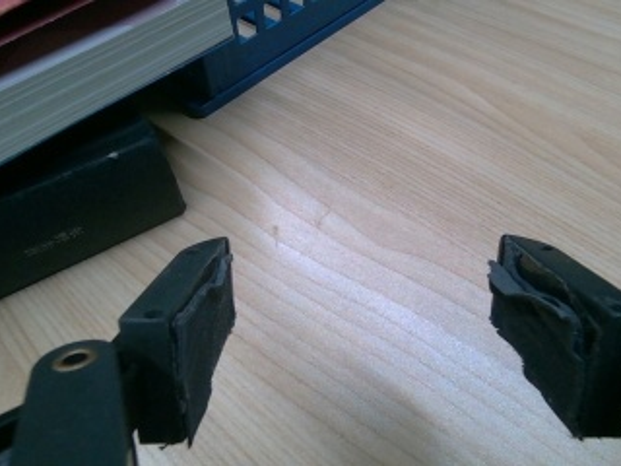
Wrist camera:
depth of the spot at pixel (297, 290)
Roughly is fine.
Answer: Its depth is about 15 centimeters.
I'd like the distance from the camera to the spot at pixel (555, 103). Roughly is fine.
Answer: Roughly 21 centimeters.
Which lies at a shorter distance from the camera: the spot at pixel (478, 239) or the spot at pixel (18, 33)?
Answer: The spot at pixel (18, 33) is closest.
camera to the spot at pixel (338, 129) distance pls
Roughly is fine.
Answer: The depth is 20 centimeters.
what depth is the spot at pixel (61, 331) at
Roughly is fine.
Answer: 15 centimeters or so.
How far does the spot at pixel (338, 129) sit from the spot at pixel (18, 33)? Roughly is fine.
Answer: About 13 centimeters apart.
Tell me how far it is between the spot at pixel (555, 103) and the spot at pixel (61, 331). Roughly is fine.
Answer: They're about 24 centimeters apart.
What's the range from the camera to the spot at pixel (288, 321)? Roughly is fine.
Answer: Roughly 15 centimeters from the viewpoint.
